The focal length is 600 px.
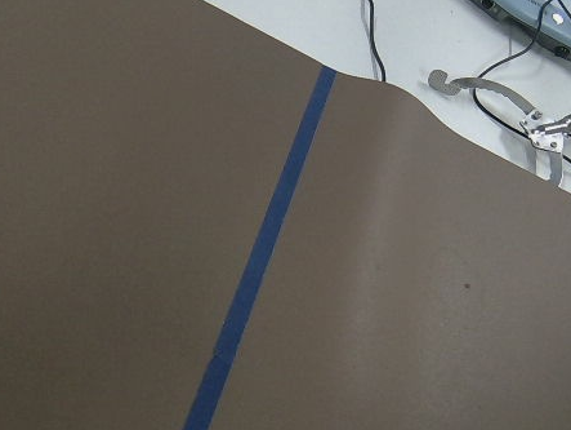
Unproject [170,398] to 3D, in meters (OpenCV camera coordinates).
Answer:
(-0.049, 0.078, 0.256)

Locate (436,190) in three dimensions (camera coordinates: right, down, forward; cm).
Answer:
(9.6, -1.6, 37.5)

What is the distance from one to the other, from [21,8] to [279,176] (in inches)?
6.37

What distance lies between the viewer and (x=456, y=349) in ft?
1.04

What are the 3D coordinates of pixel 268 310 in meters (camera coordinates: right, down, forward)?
(-0.008, 0.047, 0.292)

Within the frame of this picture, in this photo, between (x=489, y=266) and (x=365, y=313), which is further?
(x=489, y=266)

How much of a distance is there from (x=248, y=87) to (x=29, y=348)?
19.2 centimetres

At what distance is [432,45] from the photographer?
641 mm

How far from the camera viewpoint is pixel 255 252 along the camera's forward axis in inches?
12.08

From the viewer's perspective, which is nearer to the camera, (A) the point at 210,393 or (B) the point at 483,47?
(A) the point at 210,393

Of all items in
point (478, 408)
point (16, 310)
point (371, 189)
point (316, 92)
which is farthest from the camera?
point (316, 92)

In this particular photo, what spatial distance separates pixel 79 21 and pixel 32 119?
7.3cm

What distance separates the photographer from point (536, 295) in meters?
0.36

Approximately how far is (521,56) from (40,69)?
55.4 cm

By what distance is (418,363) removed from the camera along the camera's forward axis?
305 millimetres

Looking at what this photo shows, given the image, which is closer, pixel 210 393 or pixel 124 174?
pixel 210 393

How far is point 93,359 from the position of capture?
0.25 metres

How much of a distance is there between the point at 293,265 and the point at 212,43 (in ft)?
0.49

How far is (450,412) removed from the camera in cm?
29.6

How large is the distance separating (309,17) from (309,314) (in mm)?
382

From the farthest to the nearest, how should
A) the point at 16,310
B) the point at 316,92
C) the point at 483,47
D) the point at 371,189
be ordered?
the point at 483,47
the point at 316,92
the point at 371,189
the point at 16,310

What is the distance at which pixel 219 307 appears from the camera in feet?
0.93

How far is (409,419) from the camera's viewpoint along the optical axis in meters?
0.29
